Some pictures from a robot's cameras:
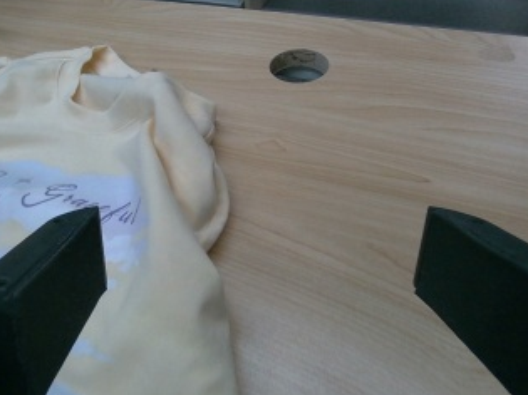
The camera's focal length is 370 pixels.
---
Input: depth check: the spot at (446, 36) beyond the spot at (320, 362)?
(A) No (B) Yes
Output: (B)
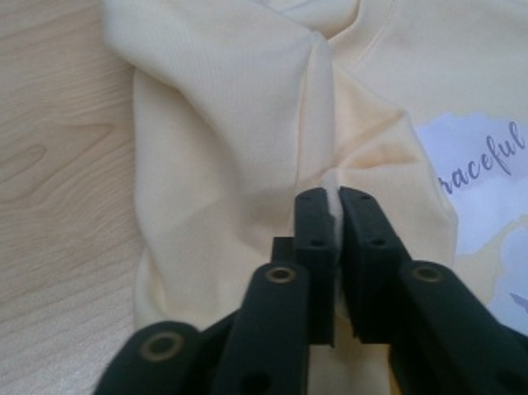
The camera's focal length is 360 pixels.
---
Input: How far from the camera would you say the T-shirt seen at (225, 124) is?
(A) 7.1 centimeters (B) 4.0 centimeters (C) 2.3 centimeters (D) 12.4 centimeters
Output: (D)
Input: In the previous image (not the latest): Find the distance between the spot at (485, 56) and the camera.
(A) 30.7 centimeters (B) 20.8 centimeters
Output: (A)
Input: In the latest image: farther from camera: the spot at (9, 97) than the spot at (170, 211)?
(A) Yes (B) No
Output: (A)
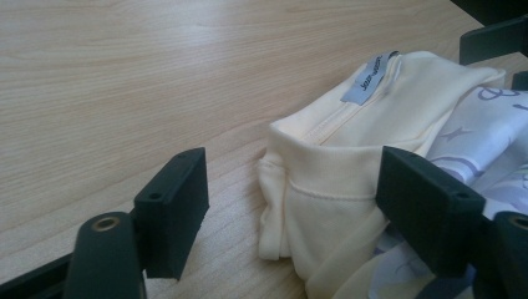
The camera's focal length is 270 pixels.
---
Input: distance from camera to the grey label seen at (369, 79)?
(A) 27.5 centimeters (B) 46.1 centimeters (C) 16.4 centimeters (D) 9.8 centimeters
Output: (C)
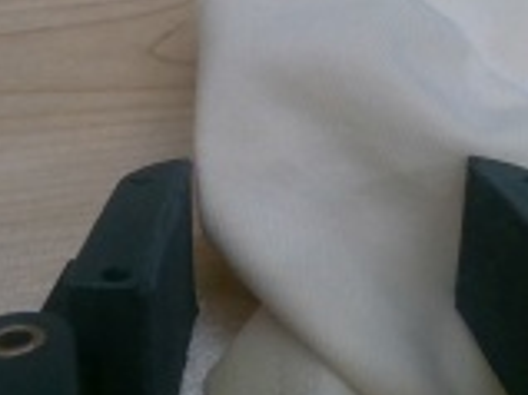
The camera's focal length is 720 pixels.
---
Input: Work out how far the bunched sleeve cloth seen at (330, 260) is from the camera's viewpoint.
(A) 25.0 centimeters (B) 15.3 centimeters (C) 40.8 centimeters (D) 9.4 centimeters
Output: (D)
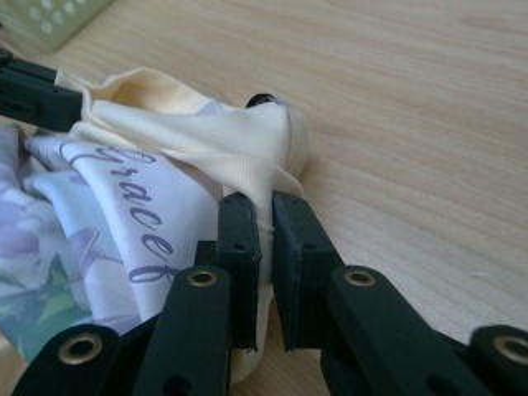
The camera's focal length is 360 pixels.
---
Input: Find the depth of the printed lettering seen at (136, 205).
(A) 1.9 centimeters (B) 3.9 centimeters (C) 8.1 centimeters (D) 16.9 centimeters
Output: (C)
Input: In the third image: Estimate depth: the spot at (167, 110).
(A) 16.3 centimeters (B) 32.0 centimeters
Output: (A)
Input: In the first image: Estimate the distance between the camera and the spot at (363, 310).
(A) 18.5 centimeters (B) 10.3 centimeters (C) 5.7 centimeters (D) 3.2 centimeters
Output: (A)
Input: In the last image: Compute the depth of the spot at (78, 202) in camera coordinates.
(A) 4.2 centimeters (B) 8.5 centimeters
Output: (B)
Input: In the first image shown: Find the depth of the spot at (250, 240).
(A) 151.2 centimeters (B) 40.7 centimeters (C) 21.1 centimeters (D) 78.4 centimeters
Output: (C)
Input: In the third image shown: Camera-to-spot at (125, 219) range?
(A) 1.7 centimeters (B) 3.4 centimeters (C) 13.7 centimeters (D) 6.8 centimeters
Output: (D)
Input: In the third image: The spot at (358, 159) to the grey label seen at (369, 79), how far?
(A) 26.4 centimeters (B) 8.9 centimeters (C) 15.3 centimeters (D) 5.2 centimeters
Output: (B)
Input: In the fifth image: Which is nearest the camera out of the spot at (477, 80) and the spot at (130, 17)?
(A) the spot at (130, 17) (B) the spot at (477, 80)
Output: (B)
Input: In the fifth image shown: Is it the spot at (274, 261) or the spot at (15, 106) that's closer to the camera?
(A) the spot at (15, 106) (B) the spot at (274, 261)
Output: (B)
